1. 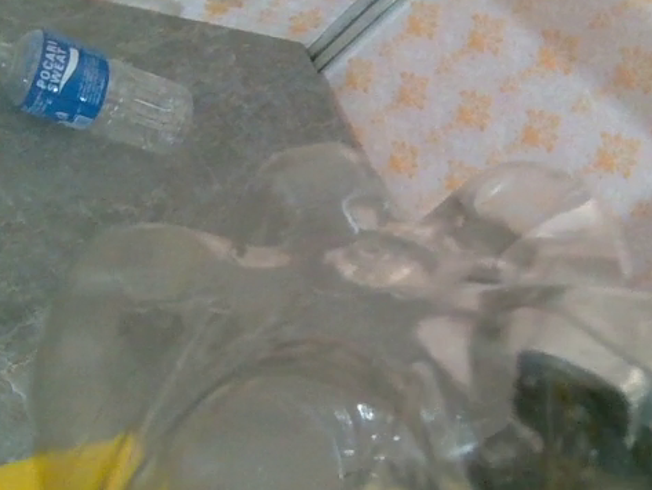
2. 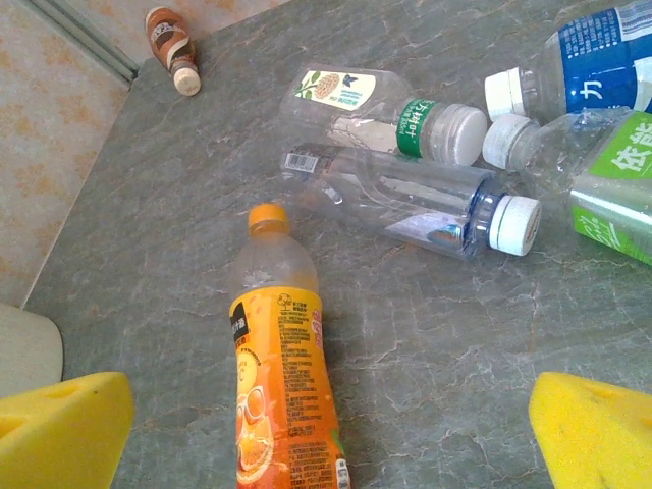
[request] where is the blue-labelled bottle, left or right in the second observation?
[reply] right
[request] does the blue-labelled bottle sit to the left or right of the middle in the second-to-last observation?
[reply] left
